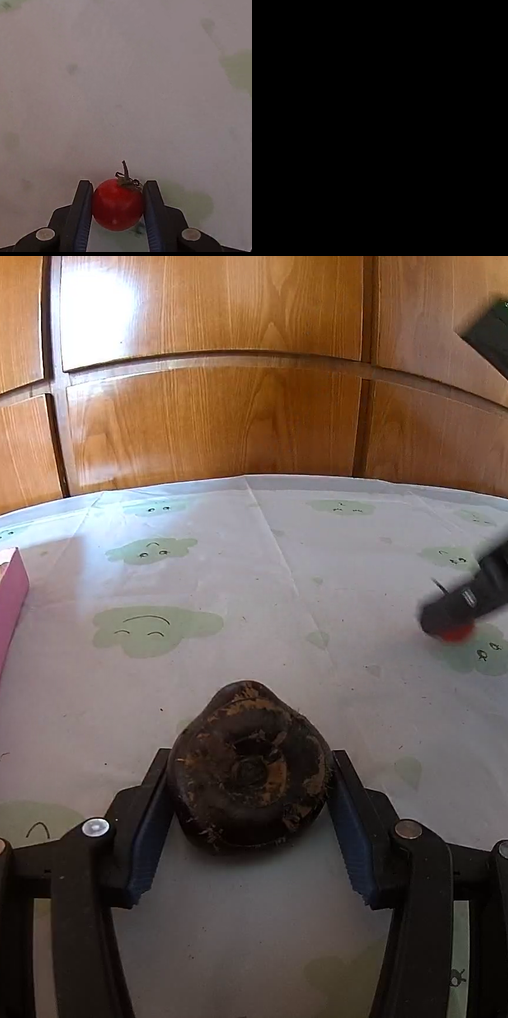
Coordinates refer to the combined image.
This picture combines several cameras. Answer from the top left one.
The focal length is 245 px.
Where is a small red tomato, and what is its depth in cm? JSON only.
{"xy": [118, 205], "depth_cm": 10.4}
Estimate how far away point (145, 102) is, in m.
0.145
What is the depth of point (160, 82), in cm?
14.8
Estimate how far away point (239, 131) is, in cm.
13.2
